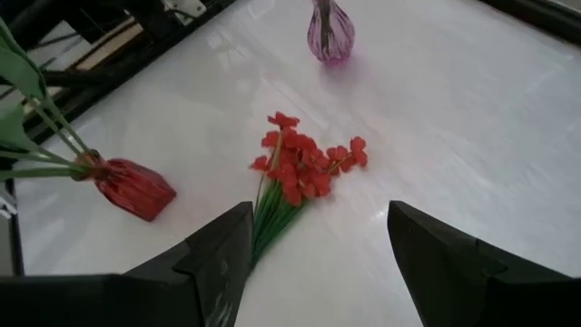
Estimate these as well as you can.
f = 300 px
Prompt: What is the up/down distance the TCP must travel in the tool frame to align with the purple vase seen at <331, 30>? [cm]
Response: up 8.4

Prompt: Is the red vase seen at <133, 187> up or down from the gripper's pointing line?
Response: down

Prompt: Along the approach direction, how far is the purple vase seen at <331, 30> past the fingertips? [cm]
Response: 30.7

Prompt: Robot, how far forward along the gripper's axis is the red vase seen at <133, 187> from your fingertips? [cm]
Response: 22.6

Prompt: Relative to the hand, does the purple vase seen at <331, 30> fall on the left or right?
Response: right

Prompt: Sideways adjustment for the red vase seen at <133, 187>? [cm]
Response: left 20.8

